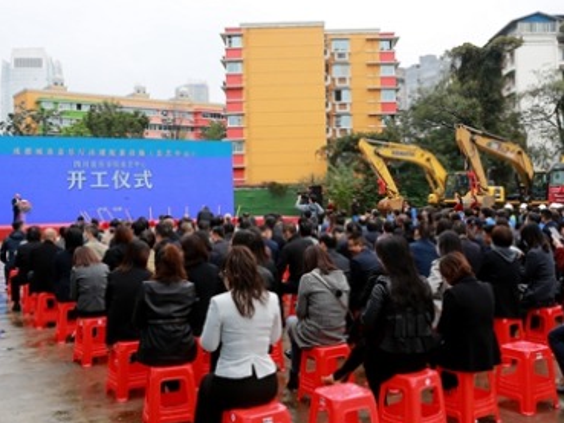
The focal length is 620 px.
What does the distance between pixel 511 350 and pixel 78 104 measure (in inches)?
2637

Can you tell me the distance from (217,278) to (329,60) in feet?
137

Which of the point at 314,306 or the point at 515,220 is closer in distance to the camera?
the point at 314,306

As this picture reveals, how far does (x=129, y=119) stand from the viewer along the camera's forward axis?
1569 inches

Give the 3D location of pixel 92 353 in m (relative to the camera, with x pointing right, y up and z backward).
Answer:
(-1.69, -1.27, -5.59)

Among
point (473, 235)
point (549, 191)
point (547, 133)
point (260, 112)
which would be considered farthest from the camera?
point (260, 112)

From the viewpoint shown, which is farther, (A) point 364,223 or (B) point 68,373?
(A) point 364,223

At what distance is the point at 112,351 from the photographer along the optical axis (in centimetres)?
476

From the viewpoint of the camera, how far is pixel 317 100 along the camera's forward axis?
41.1 meters

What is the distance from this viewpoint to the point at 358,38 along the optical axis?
4433cm

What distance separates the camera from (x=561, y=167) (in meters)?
18.6

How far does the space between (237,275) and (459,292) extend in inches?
55.6

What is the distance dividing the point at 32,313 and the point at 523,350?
608 centimetres

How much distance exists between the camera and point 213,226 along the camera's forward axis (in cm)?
819

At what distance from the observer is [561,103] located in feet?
98.8

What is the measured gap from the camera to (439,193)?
20.9 m

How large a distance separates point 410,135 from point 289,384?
27.6 metres

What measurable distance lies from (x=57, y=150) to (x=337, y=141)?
16526 millimetres

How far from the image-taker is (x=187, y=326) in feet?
12.9

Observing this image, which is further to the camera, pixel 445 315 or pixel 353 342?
pixel 353 342

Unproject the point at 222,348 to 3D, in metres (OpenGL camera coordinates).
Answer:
(-0.30, -0.69, -3.11)

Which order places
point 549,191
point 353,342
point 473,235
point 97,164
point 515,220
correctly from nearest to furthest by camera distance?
point 353,342
point 473,235
point 515,220
point 549,191
point 97,164

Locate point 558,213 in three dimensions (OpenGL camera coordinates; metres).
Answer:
(3.92, -0.02, -8.63)
